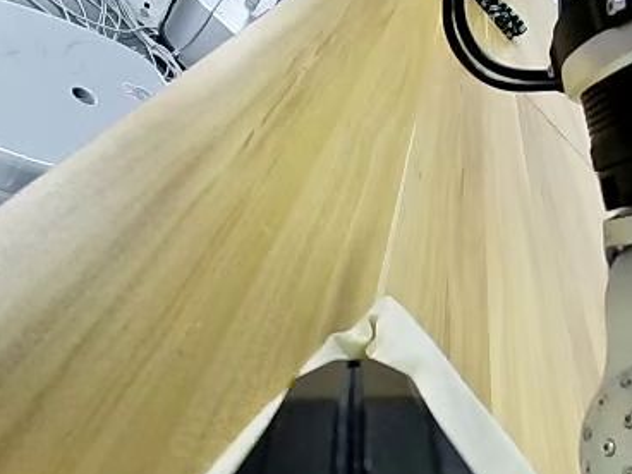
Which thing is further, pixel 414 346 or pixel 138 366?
pixel 414 346

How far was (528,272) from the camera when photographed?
43.4cm

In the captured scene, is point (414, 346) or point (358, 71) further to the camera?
point (358, 71)

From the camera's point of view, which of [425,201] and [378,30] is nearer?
[425,201]

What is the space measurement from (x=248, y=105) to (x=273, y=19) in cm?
12.6

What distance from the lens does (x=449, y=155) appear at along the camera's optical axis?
473 mm

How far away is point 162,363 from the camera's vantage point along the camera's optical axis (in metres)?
0.176

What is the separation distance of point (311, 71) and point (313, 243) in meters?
0.174

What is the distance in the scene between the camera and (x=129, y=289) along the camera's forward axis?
18.9 cm

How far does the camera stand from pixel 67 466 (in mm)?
135

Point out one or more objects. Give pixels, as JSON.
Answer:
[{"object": "rounded white stand", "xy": [28, 91]}]

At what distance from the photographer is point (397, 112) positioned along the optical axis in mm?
458

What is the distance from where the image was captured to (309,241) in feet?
0.910

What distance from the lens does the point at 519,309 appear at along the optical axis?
1.263ft

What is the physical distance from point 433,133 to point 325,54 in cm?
11.6

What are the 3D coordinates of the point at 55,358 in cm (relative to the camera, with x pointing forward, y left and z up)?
(15.5, 8.0, -3.7)

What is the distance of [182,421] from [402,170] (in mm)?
278

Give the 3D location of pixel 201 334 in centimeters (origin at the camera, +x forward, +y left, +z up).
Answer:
(19.6, 4.4, -3.7)
